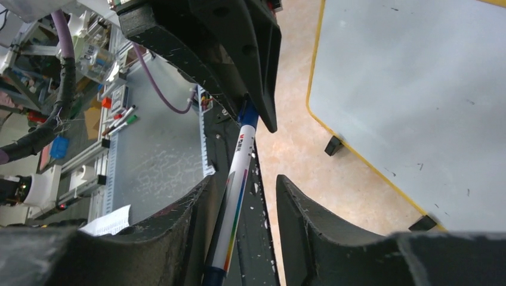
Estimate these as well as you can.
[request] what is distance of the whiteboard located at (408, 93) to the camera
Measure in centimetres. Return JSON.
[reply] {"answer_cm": 24.3}
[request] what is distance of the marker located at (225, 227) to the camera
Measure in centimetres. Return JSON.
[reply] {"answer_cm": 11.7}
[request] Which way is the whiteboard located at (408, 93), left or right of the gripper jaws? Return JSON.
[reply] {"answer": "right"}
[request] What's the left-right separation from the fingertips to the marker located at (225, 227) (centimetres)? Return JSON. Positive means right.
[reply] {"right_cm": -0.9}
